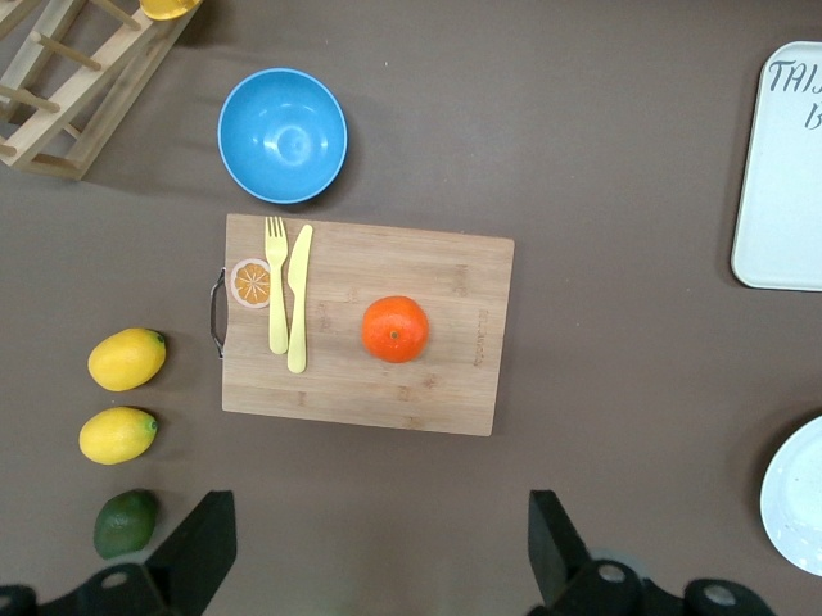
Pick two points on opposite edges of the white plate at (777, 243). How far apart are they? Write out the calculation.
True span: about 25.7 cm
Edge pixels: (777, 51), (777, 288)
Span in the image = 288 - 51 = 237 px
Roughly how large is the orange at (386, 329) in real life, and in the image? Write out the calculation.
True span: about 7.0 cm
Edge pixels: (362, 329), (428, 329)
Span in the image = 428 - 362 = 66 px
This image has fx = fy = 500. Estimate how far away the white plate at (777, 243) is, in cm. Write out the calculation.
Distance = focal length * true span / span in the image = 500 * 25.7 / 237 = 54.2 cm
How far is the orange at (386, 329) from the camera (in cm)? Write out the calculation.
Distance = focal length * true span / span in the image = 500 * 7.0 / 66 = 53.0 cm
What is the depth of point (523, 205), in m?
0.567
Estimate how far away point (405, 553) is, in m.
0.642
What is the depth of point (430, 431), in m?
0.614
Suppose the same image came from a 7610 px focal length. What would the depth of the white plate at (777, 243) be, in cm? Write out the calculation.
Distance = focal length * true span / span in the image = 7610 * 25.7 / 237 = 825.2 cm
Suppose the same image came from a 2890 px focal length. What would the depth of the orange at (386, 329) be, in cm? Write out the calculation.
Distance = focal length * true span / span in the image = 2890 * 7.0 / 66 = 306.5 cm
